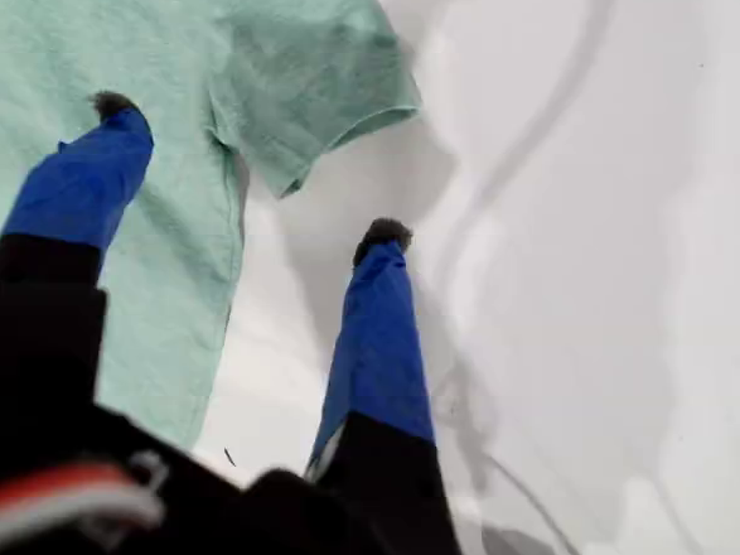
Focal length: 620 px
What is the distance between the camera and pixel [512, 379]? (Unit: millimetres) About 265 millimetres
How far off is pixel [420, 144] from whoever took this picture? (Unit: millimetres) About 244 millimetres
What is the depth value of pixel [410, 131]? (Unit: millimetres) About 243 millimetres
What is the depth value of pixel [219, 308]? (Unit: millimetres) About 300 millimetres
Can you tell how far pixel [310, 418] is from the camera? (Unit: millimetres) About 308 millimetres
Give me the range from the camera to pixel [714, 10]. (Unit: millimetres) About 199 millimetres
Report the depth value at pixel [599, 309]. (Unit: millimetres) About 244 millimetres
